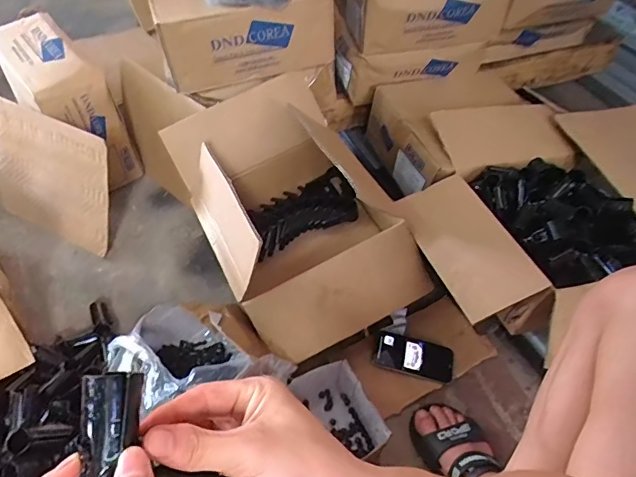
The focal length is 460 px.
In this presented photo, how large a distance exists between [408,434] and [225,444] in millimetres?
584

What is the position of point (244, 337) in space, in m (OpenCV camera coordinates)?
(-0.116, 0.158, 0.732)

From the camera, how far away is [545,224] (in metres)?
0.736

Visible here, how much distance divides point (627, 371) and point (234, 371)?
0.481 m

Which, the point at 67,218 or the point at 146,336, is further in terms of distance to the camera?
the point at 67,218

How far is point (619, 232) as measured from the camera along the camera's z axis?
0.771 metres

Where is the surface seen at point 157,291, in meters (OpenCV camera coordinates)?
(-0.324, 0.108, 0.933)

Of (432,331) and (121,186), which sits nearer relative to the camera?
(432,331)

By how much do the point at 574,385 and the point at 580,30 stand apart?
85.0cm

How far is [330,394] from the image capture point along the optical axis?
2.614 ft

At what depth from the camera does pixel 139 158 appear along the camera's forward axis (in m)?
1.139

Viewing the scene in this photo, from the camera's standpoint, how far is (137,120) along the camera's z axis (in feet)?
3.544

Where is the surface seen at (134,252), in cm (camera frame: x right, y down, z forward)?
(-39.2, 3.1, 98.6)

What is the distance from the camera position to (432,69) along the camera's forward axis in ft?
3.365

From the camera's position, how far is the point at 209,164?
81.8 centimetres

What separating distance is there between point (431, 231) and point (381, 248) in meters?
0.090

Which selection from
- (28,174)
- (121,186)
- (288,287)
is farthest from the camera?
(121,186)

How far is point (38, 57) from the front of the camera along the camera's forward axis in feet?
3.063

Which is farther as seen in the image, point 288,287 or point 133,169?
point 133,169

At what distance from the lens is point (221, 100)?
932mm

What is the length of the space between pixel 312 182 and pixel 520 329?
1.663 ft

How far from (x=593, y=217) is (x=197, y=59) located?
2.457 feet

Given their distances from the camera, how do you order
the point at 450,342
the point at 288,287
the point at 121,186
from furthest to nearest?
the point at 121,186 → the point at 450,342 → the point at 288,287
